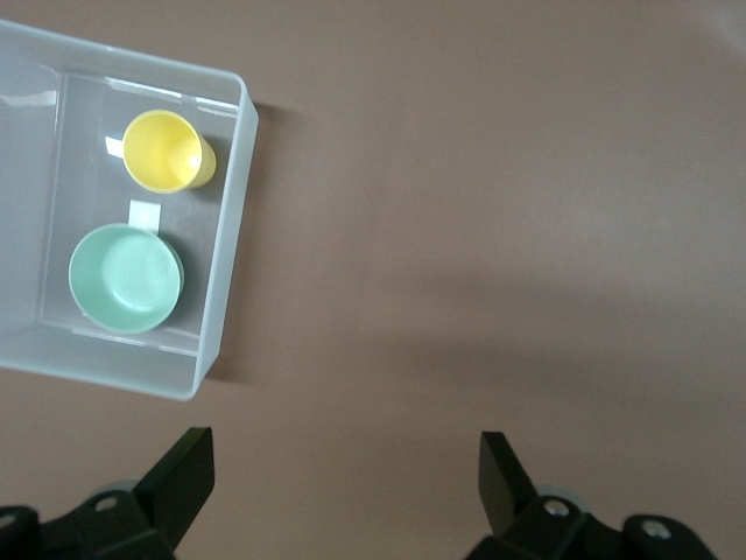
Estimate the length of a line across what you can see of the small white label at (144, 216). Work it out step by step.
True size: about 3.5 cm
Opposite edges: (129, 214), (159, 219)
Size in pixels = sqrt((159 - 129)^2 + (219 - 214)^2) = 30 px
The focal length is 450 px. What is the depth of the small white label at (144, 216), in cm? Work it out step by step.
Distance = focal length * true size / size in pixels = 450 * 3.5 / 30 = 52.5 cm
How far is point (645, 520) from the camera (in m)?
0.10
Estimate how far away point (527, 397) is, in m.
0.58
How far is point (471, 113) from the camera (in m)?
0.52
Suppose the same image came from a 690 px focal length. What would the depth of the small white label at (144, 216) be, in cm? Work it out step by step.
Distance = focal length * true size / size in pixels = 690 * 3.5 / 30 = 80.5 cm
